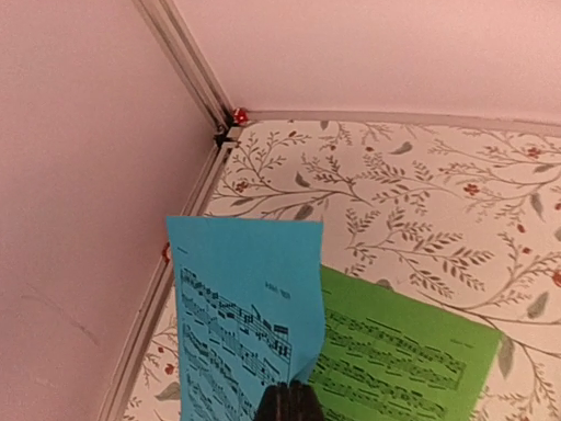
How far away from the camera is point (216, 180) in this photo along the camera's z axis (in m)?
0.485

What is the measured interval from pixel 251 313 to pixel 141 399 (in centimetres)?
31.9

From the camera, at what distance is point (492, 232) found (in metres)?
0.316

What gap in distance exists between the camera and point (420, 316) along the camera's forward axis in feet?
0.990

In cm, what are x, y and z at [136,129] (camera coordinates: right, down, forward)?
(-17.6, -9.8, 42.7)

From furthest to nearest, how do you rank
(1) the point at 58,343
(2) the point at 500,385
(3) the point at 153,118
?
(3) the point at 153,118 → (1) the point at 58,343 → (2) the point at 500,385

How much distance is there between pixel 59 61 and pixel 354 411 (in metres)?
0.428

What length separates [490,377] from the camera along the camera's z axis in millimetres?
252

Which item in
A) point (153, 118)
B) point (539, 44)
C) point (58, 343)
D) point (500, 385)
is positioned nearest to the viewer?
point (500, 385)

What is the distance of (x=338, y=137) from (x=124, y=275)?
1.017 ft

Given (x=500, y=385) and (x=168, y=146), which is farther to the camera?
(x=168, y=146)

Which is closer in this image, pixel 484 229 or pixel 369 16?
pixel 484 229

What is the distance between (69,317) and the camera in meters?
0.354

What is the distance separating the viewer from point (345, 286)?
0.339m

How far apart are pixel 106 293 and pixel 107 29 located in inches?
12.06

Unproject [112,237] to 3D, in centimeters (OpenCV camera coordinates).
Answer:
(-19.7, 3.1, 40.8)

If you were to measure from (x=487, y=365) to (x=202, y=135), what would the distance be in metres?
0.469

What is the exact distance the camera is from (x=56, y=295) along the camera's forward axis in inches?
13.38

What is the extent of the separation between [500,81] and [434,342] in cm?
29.1

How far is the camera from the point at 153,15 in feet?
1.329

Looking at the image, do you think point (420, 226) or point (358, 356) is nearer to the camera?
point (358, 356)

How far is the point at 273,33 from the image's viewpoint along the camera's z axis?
1.345ft

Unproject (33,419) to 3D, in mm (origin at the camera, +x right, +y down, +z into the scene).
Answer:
(-269, 226, 301)
